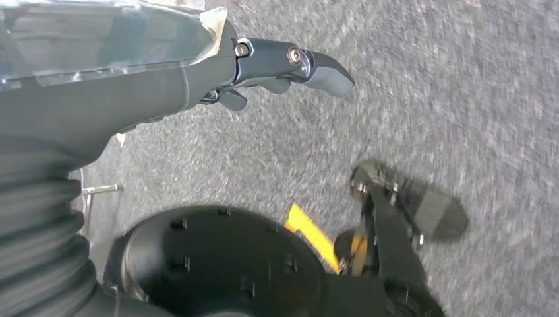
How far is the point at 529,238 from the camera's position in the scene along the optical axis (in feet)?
0.644

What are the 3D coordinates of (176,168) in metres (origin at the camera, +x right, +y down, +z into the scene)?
(-0.176, 0.012, 0.479)

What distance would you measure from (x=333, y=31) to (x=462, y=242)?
0.711 ft

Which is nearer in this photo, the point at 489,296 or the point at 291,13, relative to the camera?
the point at 489,296

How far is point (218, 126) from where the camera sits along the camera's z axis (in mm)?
397

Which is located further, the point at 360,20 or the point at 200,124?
the point at 200,124

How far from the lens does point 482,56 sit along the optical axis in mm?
202

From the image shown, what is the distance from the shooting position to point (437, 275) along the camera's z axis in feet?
0.778

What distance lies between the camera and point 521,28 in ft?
0.615

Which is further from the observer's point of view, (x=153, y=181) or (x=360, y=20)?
(x=153, y=181)

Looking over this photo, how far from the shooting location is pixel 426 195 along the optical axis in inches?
9.25

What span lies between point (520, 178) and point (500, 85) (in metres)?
0.067

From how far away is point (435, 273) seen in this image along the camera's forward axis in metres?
0.238

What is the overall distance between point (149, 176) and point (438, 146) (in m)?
0.492

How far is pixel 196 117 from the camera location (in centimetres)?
42.8

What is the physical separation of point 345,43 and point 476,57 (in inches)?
4.25

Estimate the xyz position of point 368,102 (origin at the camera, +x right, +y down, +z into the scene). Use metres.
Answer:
(0.080, -0.054, 0.258)
